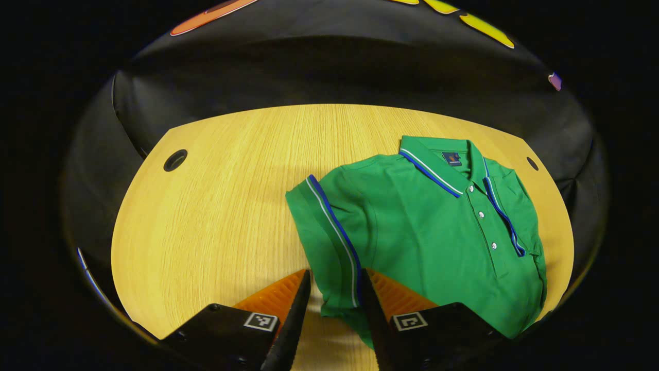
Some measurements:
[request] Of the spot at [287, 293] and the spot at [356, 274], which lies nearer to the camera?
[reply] the spot at [287, 293]
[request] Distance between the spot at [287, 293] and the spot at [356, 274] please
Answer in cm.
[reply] 6.5 cm
